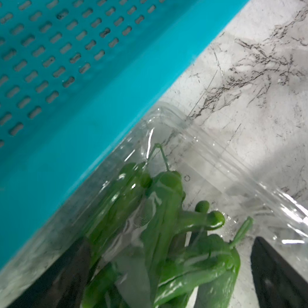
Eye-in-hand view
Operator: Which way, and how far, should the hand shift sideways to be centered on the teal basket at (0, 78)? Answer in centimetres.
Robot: Left: 10.3 centimetres
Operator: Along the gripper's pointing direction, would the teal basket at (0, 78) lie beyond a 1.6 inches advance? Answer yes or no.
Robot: Yes
